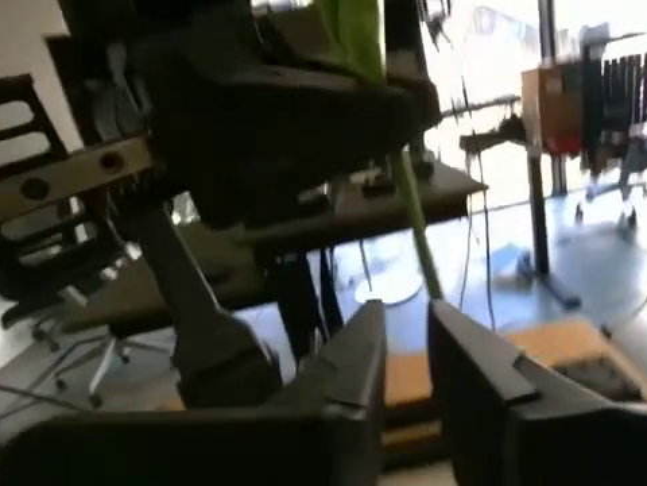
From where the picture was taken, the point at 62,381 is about 249.3 centimetres away.
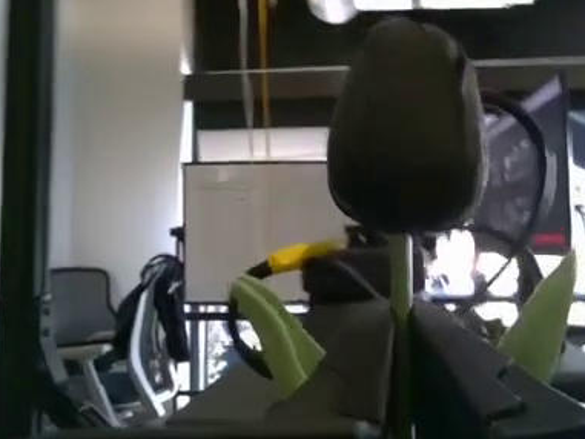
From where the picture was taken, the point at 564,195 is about 79.4 centimetres away.
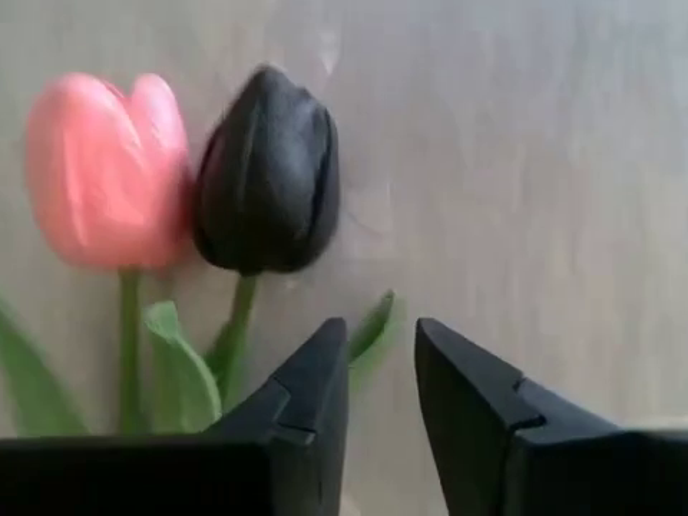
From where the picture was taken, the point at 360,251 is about 12.5 centimetres away.
